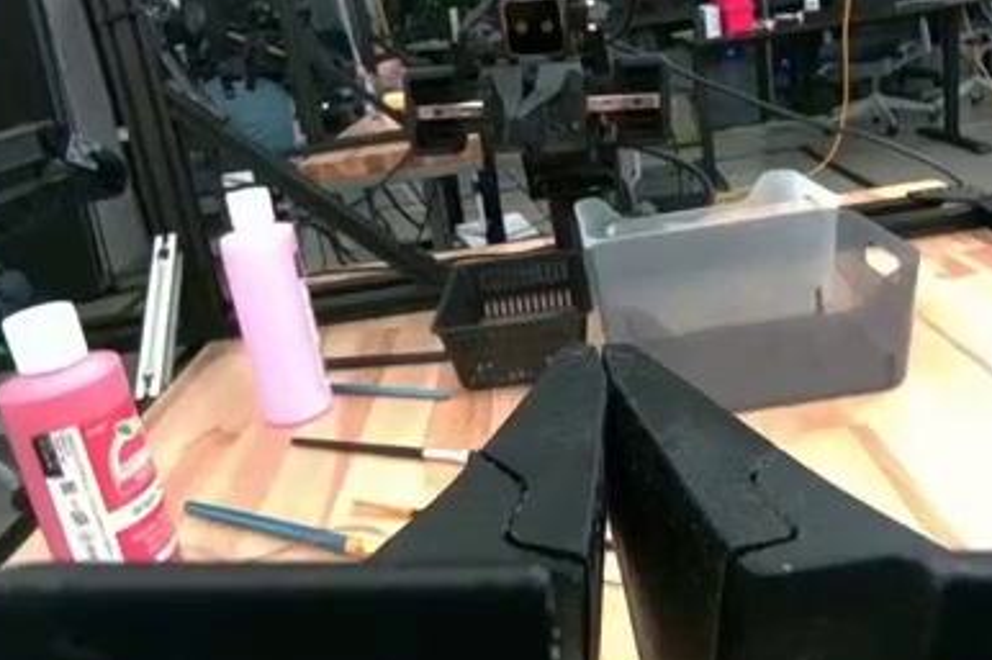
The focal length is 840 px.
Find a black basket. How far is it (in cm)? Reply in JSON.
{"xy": [497, 347], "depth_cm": 58.3}
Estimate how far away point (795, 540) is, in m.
0.061
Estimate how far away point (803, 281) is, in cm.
62.0
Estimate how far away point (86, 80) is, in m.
3.608
